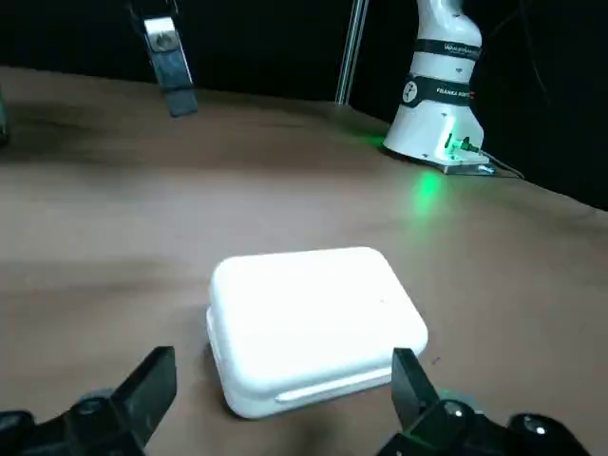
How much further away from here is pixel (399, 264) than pixel (402, 419)?
A: 53mm B: 105mm C: 211mm
Answer:
C
How far off is the box seen at (314, 318) from whoever took this picture?
A: 361mm B: 180mm C: 90mm D: 45mm
Answer:
B
How far are the box seen at (314, 318) and pixel (138, 161) from each other?
A: 765mm B: 387mm C: 99mm D: 196mm
Answer:
B
which is nearer, pixel (502, 186) or pixel (383, 384)
A: pixel (502, 186) B: pixel (383, 384)
Answer:
B
What's the depth of pixel (138, 161) in this frame?
A: 816mm B: 470mm C: 1417mm
Answer:
B
What is the range offset of pixel (268, 37) behind pixel (458, 112)?
A: 483mm B: 1049mm
Answer:
A
How far apart are pixel (402, 419) and pixel (502, 186) in real space, point to point?
A: 1626mm B: 1007mm C: 624mm
Answer:
C
